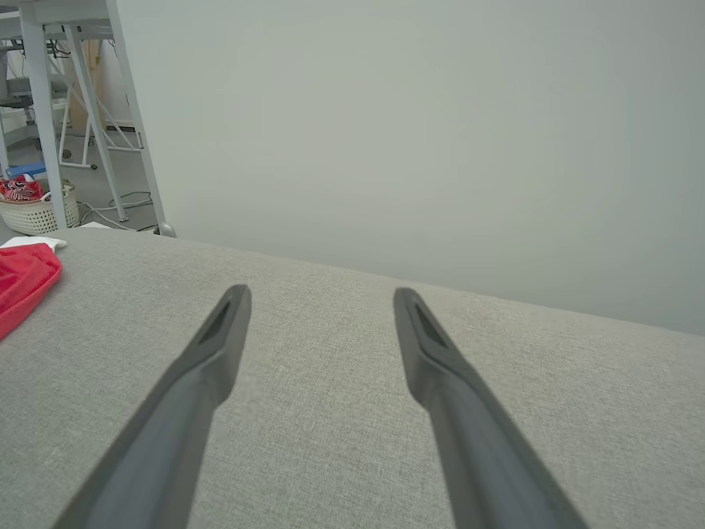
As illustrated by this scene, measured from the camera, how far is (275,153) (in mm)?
654

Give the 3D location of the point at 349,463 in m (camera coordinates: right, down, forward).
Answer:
(-0.002, 0.130, 0.237)

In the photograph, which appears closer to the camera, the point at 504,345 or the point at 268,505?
the point at 268,505

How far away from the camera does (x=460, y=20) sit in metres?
0.483

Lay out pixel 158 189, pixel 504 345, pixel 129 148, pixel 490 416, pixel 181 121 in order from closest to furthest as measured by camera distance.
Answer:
pixel 490 416 → pixel 504 345 → pixel 181 121 → pixel 158 189 → pixel 129 148

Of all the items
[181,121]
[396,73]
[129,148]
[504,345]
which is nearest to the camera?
[504,345]

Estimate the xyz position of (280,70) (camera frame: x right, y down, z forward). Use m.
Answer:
(-0.117, -0.318, 0.577)

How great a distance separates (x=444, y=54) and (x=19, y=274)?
0.601 meters

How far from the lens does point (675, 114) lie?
18.51 inches

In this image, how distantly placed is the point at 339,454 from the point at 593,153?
511 millimetres

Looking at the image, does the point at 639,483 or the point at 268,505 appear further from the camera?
the point at 639,483

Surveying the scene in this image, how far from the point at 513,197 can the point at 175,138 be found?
0.638 metres

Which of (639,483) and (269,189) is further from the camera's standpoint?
(269,189)

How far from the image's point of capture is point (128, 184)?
1.808 metres

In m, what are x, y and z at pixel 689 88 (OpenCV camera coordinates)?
(0.400, -0.210, 0.455)

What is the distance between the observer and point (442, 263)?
2.162ft

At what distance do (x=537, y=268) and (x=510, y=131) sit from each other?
0.222 metres

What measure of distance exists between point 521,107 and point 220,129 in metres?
0.505

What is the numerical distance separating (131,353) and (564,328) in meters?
0.427

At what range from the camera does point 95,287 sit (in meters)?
0.382

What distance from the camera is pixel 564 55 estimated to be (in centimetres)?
47.3

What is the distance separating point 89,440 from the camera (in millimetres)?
231

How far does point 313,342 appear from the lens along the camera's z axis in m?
0.331
